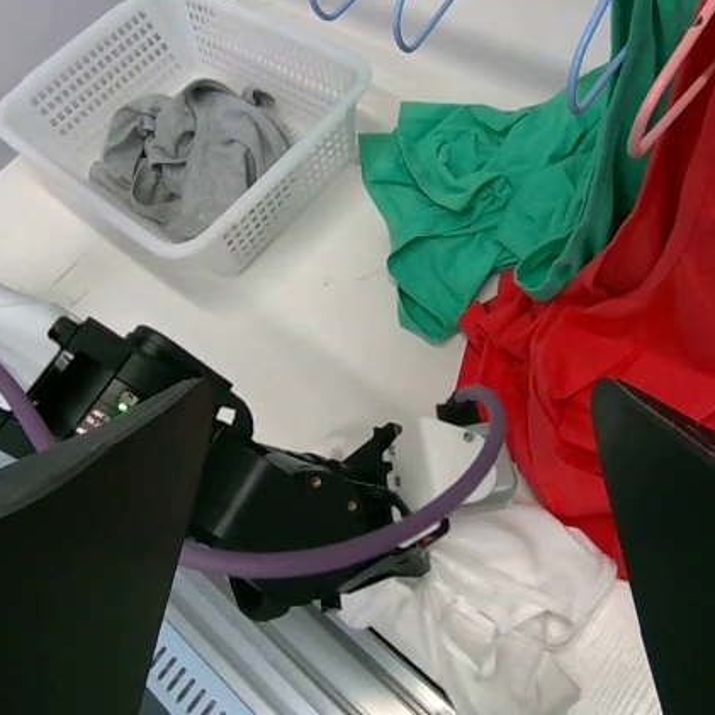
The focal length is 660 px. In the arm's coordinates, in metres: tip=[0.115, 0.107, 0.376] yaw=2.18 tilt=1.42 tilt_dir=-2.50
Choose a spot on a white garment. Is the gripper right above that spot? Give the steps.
White garment: at (491, 622)
Spot straight below the gripper: (493, 608)
Offset right in the image ≈ -0.002 m
Offset up in the image ≈ -0.008 m
Image right, in the arm's axes = (cos(yaw), sin(yaw)) = (cos(2.18), sin(2.18)) = (-0.572, 0.820)
Image up, in the arm's axes = (-sin(yaw), cos(yaw)) = (-0.820, -0.572)
Move = offset right × image right + offset up × image up = -0.002 × (-0.572, 0.820) + (-0.008) × (-0.820, -0.572) = (0.008, 0.003) m
New position = tip + move = (0.115, 0.107) + (0.008, 0.003) = (0.123, 0.110) m
Distance to move = √(0.008² + 0.003²) = 0.009 m
Lined up (within 0.02 m)? 0.009 < 0.02, so yes
